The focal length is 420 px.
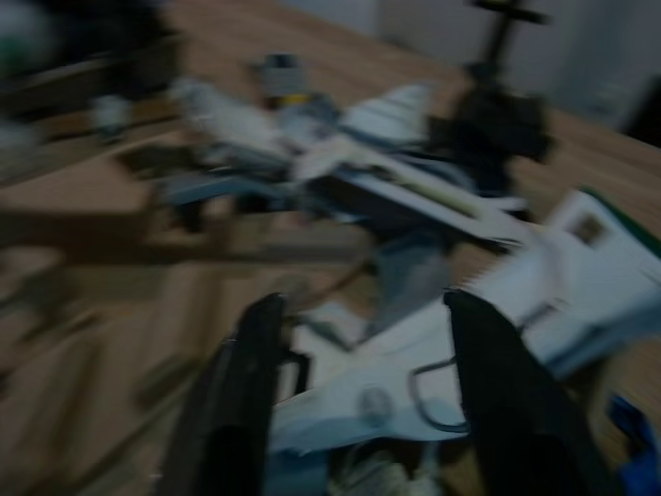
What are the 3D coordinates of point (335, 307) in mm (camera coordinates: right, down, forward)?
(2, 39, 242)

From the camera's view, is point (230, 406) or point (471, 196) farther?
point (471, 196)

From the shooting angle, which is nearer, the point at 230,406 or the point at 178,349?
the point at 230,406

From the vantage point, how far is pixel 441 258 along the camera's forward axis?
0.848 ft

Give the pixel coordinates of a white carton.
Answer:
(485, 280)

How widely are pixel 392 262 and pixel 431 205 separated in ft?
0.14

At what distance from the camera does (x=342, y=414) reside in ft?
0.54

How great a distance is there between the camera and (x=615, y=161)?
0.42m

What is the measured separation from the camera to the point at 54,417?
7.03 inches

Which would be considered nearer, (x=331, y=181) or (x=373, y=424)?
(x=373, y=424)

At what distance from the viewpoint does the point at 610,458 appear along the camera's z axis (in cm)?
19.7

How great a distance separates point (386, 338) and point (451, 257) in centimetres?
9.1

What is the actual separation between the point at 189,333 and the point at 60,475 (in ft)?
0.25

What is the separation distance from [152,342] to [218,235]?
85 mm

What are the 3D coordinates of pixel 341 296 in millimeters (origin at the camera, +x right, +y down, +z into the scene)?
(6, 34, 255)

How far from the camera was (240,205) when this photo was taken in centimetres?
28.0

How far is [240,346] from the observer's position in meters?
0.08

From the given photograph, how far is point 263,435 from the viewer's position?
73 millimetres
